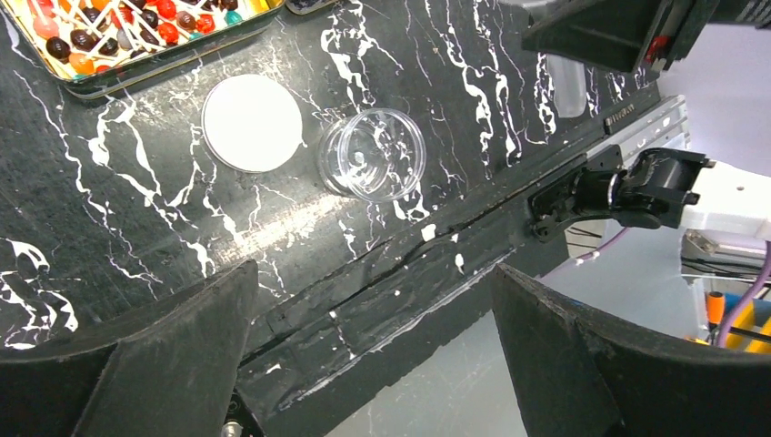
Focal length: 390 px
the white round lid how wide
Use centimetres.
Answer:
roughly 8.3 centimetres
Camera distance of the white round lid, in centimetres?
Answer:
roughly 33.6 centimetres
